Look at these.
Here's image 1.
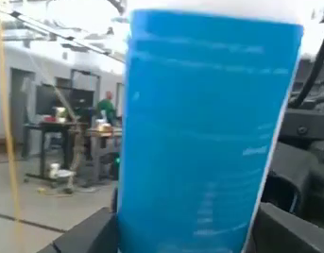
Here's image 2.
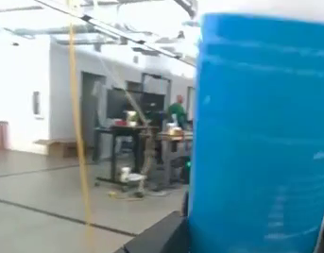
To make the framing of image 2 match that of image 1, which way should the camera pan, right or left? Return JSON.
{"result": "right"}

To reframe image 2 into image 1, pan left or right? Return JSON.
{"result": "right"}

